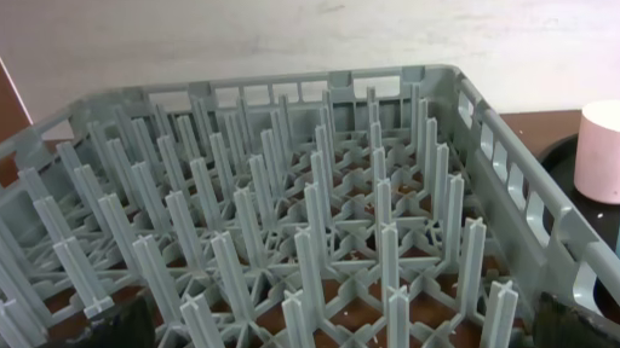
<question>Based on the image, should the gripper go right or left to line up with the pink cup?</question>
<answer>right</answer>
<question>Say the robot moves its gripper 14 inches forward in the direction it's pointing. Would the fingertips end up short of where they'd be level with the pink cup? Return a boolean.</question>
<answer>false</answer>
